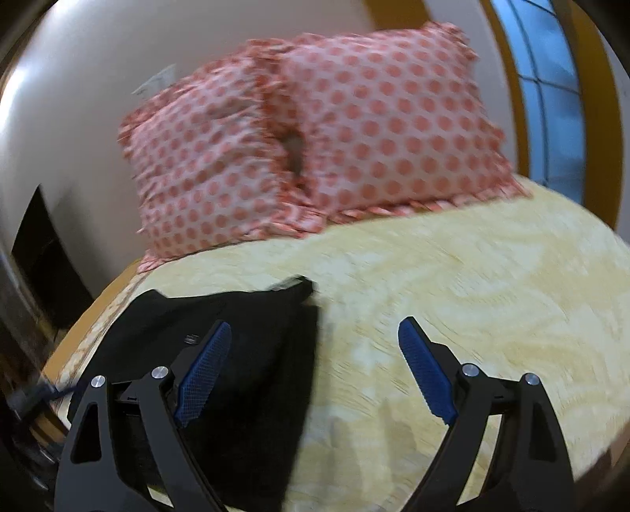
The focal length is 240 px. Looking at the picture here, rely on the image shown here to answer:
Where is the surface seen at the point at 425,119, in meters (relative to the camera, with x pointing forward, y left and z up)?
(0.329, -0.184, 0.227)

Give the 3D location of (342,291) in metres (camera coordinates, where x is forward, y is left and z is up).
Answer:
(0.272, -0.031, -0.038)

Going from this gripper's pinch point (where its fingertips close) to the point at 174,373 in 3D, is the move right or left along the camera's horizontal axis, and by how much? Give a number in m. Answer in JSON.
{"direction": "left", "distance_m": 0.051}

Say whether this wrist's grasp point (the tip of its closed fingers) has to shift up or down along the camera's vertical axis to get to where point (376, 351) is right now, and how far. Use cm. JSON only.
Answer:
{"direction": "down", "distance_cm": 4.2}

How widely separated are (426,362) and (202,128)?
0.559 metres

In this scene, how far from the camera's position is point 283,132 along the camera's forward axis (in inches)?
19.57

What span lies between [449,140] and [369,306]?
12.27 inches

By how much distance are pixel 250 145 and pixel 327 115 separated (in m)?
0.166

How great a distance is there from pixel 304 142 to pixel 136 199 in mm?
583

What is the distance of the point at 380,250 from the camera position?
0.324 meters

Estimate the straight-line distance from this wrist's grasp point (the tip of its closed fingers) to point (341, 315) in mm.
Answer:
117

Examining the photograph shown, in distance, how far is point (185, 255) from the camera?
0.539 meters

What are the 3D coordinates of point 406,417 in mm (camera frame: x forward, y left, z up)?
(132, -62, -108)

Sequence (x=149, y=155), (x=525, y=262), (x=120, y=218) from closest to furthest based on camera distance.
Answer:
(x=525, y=262), (x=149, y=155), (x=120, y=218)

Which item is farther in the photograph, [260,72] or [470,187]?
[260,72]

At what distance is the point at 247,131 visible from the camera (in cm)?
43.6

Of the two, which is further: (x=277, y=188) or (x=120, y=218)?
(x=120, y=218)

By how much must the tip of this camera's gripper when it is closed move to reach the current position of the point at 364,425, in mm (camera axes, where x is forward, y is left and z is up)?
(8, -33, -79)

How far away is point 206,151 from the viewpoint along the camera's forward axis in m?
0.452

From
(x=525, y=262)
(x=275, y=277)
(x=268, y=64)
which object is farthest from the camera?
(x=268, y=64)

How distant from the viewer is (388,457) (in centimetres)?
11.2

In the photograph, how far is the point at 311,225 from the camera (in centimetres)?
43.2

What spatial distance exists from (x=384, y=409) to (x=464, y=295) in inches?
5.38

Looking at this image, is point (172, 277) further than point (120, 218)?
No

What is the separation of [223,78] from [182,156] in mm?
201

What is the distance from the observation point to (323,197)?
1.487 feet

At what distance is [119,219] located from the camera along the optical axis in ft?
2.200
